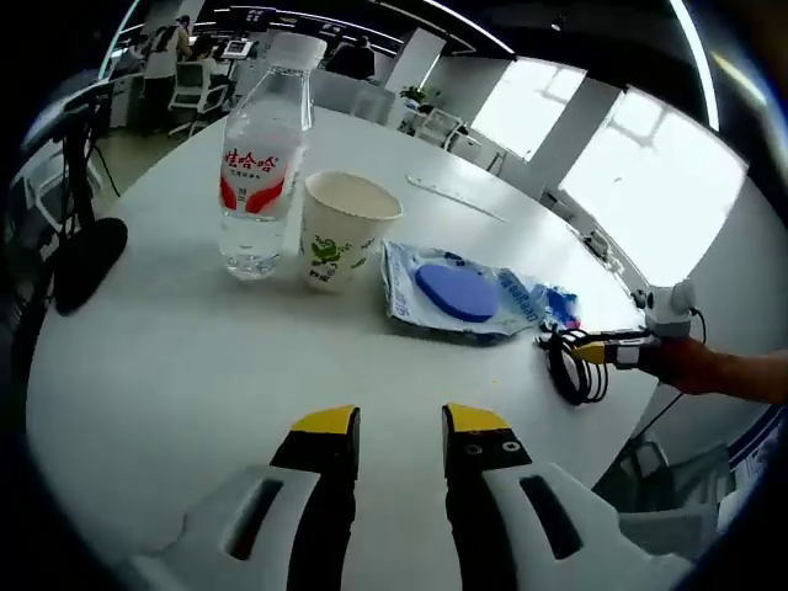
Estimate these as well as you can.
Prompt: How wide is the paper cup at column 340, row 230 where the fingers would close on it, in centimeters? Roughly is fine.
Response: 6 centimeters.

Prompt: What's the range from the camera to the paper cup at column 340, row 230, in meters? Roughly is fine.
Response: 0.16 meters.

